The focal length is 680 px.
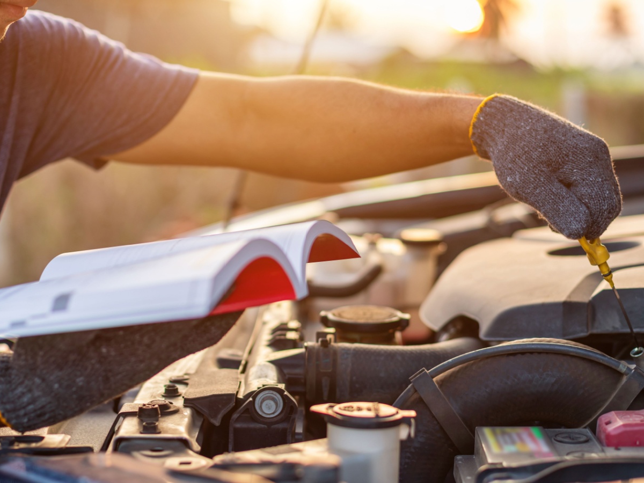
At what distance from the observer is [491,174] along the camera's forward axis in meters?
2.66

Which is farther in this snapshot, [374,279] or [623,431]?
[374,279]

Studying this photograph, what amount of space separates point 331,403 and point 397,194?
1829 millimetres

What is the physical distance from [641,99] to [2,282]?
48.3 feet

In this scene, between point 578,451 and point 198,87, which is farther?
point 198,87

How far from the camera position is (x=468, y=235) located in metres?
1.99

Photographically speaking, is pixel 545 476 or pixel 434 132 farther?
pixel 434 132

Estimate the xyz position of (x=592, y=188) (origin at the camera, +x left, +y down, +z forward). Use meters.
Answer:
(-0.40, -0.08, 1.02)

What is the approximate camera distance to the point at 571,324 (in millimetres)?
1033

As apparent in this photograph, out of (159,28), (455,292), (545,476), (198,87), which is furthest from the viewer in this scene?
(159,28)

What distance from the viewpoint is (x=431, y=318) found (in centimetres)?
131

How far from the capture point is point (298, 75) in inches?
62.7

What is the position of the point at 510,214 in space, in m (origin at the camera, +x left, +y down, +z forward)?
(-0.56, -0.08, 2.05)

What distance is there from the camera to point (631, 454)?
705mm

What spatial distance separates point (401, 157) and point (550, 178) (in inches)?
16.4

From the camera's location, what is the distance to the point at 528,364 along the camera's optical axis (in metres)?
0.88

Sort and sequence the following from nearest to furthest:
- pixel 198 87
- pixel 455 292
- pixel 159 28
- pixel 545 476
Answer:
pixel 545 476 → pixel 455 292 → pixel 198 87 → pixel 159 28

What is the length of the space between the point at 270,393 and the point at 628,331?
0.53 meters

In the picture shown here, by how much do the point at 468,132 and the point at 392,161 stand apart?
0.24 metres

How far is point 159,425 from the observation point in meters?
0.81

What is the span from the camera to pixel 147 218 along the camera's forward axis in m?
8.13

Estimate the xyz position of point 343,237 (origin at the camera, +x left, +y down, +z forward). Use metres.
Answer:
(-0.03, -0.01, 0.85)

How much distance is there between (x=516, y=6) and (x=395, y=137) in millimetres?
26292
